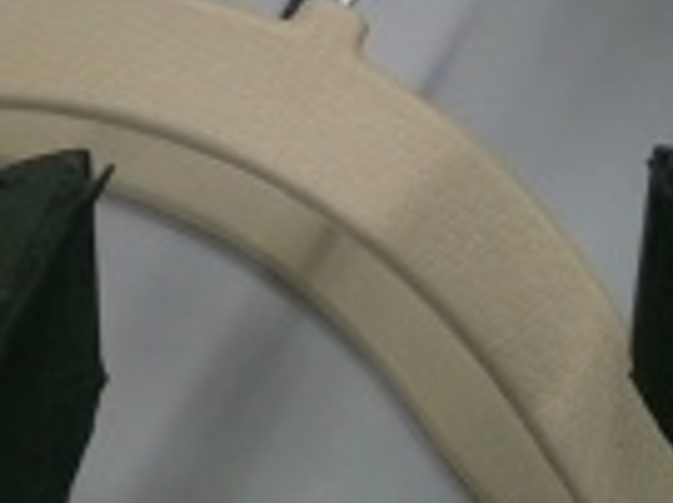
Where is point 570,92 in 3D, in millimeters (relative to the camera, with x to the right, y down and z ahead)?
(41, -28, 192)

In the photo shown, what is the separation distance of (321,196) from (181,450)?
47mm

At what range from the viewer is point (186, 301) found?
0.520ft

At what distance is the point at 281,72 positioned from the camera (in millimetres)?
124

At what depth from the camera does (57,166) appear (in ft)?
0.297

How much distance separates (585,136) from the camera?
188 mm

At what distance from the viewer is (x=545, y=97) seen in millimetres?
190

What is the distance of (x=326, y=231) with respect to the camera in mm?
163

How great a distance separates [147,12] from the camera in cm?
12.5

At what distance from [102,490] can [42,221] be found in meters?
0.070

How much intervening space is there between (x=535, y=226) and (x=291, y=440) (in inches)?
2.29

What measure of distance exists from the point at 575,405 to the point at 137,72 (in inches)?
2.39

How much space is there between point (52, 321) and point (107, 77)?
0.050 meters

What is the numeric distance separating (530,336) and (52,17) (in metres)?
0.066

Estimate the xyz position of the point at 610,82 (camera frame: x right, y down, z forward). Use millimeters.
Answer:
(48, -30, 195)

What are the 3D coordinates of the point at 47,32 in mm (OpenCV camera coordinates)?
(-34, -26, 125)

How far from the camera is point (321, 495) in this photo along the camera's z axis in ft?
0.493

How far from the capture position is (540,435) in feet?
0.338
